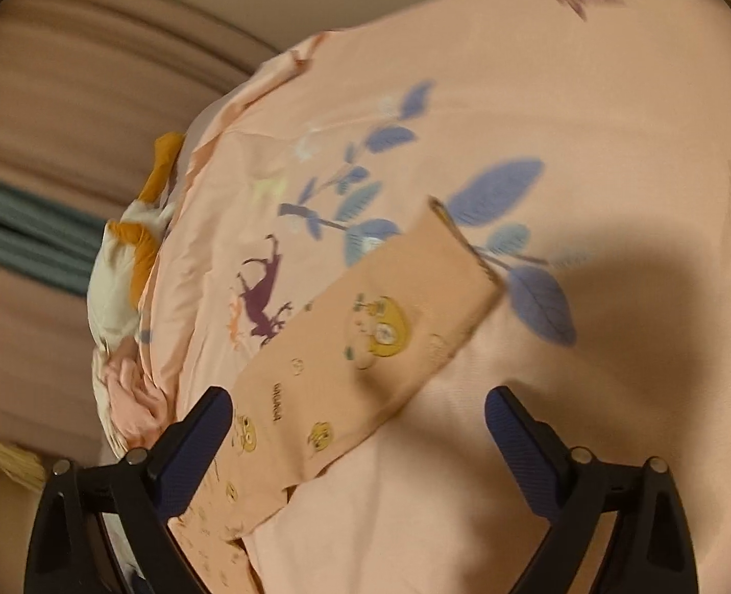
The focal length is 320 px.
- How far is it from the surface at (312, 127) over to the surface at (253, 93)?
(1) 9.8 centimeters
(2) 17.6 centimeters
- (2)
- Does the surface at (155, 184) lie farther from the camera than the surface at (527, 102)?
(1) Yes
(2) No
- (1)
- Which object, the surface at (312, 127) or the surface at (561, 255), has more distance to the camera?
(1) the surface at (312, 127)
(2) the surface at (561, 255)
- (1)
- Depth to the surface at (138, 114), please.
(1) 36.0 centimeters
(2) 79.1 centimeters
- (2)
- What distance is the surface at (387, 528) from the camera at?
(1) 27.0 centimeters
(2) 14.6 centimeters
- (2)
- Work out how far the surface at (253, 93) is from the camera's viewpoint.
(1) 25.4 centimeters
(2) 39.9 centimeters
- (2)
